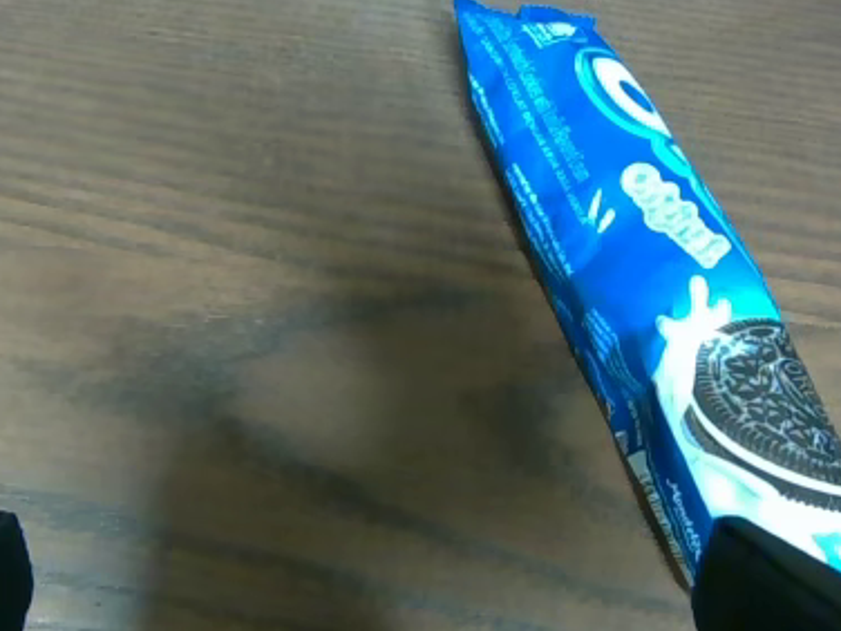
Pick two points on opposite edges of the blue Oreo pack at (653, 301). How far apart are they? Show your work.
Actual span: about 4.8 cm
Edge pixels: (572, 341), (749, 255)
Span in pixels = sqrt((749 - 572)^2 + (341 - 255)^2) = 197 px
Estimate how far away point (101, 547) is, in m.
0.18
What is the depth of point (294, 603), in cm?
17.8
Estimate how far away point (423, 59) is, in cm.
23.8
